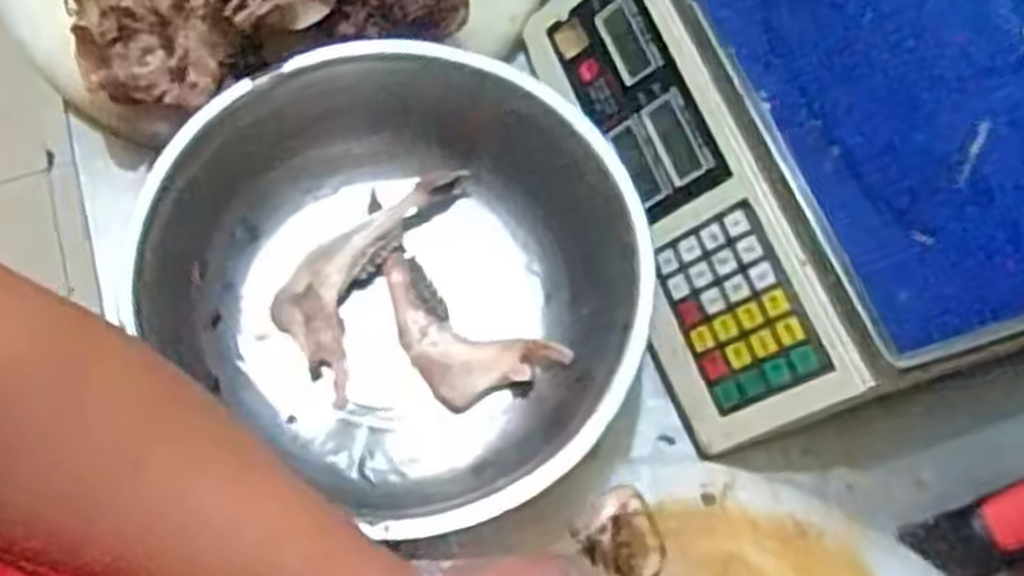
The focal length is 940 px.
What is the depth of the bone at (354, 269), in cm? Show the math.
Edge pixels: (462, 175), (335, 397)
True span ≈ 17.2 cm
Span in pixels = √((462 − 335)² + (397 − 175)²) = 256 px
Distance from the camera = focal length × true span / span in pixels = 940 × 17.2 / 256 = 63.2 cm
